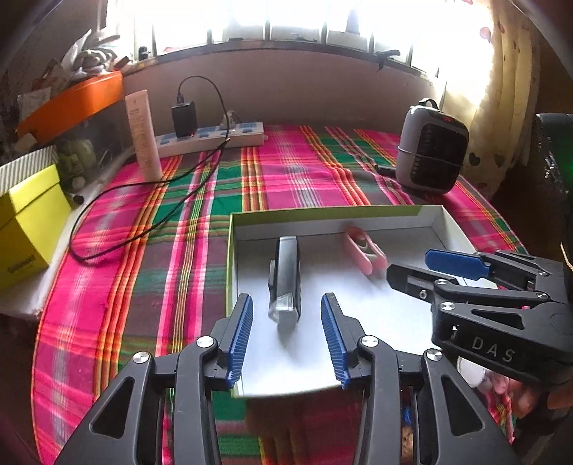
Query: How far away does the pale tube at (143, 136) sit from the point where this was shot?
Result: 24.1cm
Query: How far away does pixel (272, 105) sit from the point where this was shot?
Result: 46.9cm
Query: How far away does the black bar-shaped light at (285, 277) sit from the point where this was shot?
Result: 15.6cm
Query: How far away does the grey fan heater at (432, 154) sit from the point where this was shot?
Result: 24.8cm
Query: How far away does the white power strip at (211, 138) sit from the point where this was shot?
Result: 35.4cm
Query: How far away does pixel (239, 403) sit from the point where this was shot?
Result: 11.8cm
